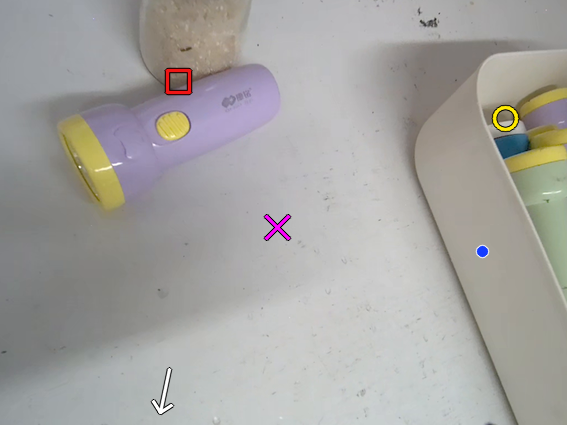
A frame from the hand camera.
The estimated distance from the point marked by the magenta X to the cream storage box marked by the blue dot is 5.5 in.
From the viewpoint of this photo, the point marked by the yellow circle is 14.4 in away.
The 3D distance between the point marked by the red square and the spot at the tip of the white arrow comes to 7.0 in.
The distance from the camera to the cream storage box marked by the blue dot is 9.8 in.
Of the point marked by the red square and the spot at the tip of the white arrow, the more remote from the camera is the point marked by the red square.
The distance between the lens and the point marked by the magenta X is 9.6 in.
